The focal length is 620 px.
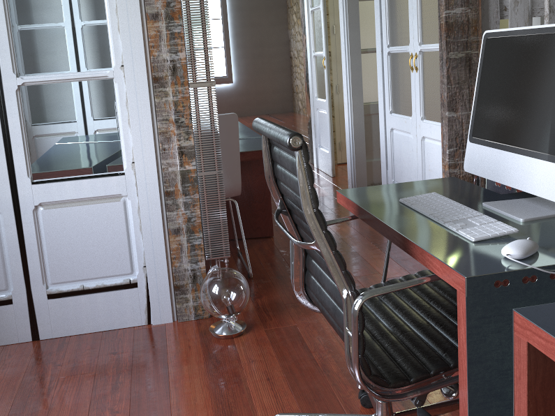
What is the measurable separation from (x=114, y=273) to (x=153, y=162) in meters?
0.55

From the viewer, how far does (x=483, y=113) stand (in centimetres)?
178

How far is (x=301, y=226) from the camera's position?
5.64 ft

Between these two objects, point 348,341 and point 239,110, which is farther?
point 239,110

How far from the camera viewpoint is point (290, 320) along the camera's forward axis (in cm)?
286

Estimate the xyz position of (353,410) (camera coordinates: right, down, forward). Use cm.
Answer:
(25, 68, 215)

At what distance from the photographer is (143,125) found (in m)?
2.69

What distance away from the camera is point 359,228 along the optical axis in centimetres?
420

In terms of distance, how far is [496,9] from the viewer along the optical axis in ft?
9.29

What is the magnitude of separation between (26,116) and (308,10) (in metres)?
3.98

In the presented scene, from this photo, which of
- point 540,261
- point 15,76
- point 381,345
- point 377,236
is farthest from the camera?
point 377,236

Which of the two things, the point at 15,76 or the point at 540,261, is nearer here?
the point at 540,261

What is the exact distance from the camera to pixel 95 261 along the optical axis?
9.21ft

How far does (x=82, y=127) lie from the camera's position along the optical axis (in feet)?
8.74

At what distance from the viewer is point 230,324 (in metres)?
2.75

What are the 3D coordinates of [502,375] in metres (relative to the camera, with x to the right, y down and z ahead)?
(0.46, 0.34, 1.32)

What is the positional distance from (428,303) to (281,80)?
1104cm

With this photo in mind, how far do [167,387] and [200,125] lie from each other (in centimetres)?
109

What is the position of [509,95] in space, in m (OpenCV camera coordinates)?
(0.62, -0.30, 1.66)

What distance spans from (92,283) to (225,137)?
963 millimetres

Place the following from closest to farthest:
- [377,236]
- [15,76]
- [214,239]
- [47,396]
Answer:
[47,396] < [15,76] < [214,239] < [377,236]

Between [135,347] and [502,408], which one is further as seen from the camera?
[135,347]

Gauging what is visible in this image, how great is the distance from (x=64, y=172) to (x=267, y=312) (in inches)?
44.6
